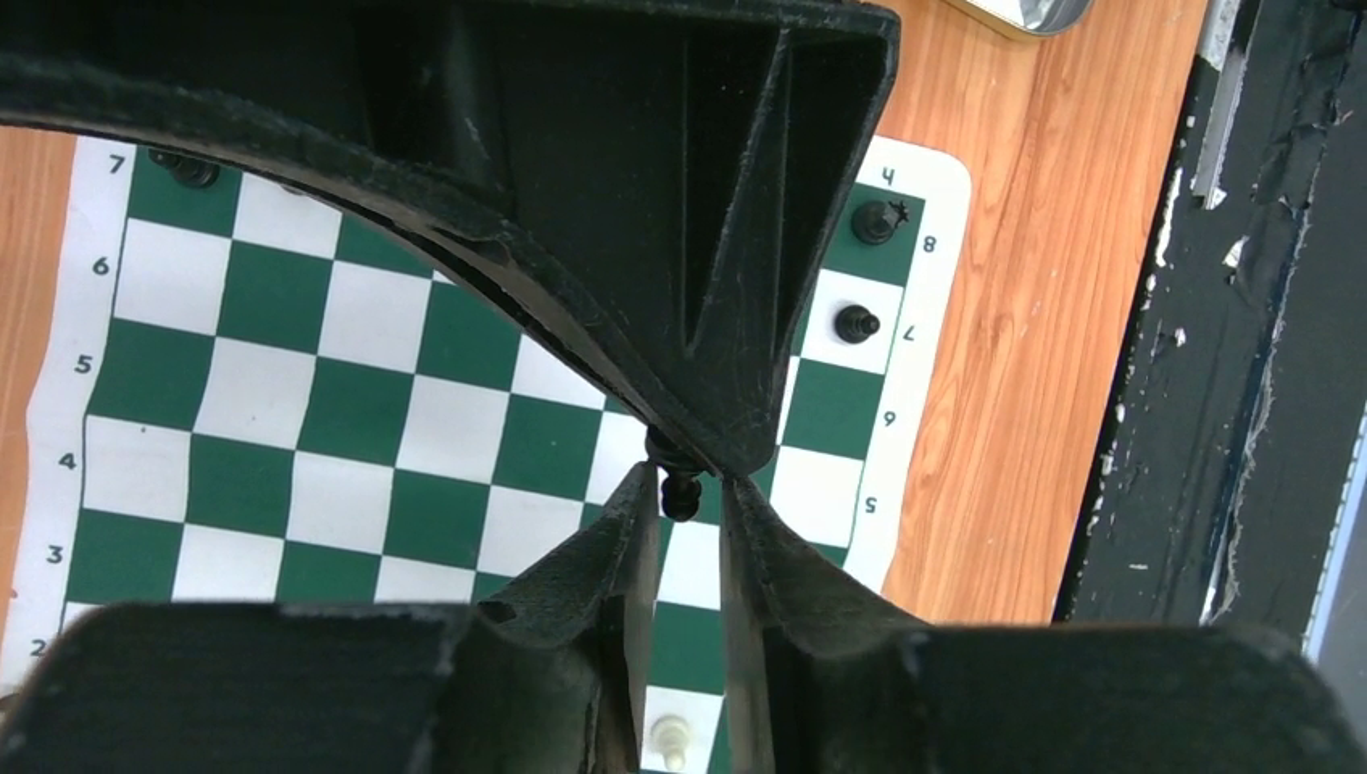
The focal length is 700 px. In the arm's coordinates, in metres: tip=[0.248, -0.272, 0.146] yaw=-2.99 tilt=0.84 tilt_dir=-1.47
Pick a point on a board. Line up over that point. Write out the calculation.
Board: at (315, 439)
Going straight down, the gripper lands at: (689, 475)
Gap right in the picture ~ -0.136 m
Gap up in the picture ~ -0.009 m (as if seen from straight overhead; perspective puts the point's pixel above the landing spot)
Picture right, in the arm's axes = (cos(yaw), sin(yaw)) = (cos(-2.99), sin(-2.99)) = (-0.989, -0.151)
Picture up, in the arm's axes = (-sin(yaw), cos(yaw)) = (0.151, -0.989)
Move = gap right * picture right + gap up * picture up = -0.136 * (-0.989, -0.151) + (-0.009) * (0.151, -0.989) = (0.133, 0.029) m
New position = tip + move = (0.248, -0.272) + (0.133, 0.029) = (0.381, -0.243) m
Length of the move = sqrt(0.133**2 + 0.029**2) = 0.136 m
Already lined up (within 0.02 m)? 0.136 >= 0.02, so no
